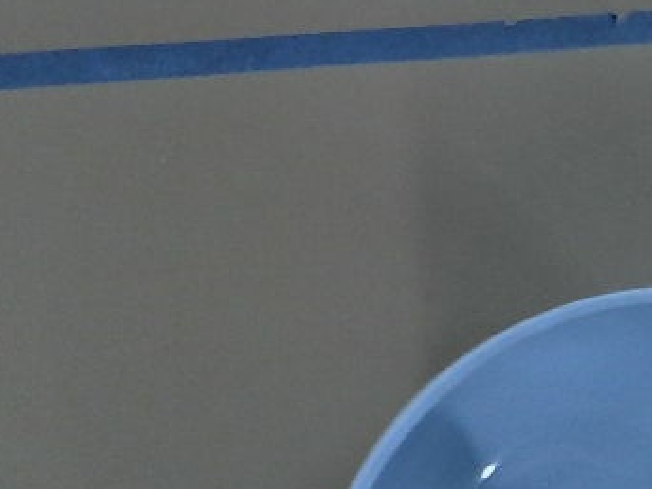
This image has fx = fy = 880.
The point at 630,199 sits 9.3 inches from the camera.
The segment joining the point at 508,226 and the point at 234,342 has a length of 3.1 inches.
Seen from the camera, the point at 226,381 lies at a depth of 9.1 inches.
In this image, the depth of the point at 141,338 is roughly 9.0 inches.
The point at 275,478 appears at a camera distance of 9.1 inches.
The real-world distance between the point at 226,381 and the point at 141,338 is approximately 1.0 inches.
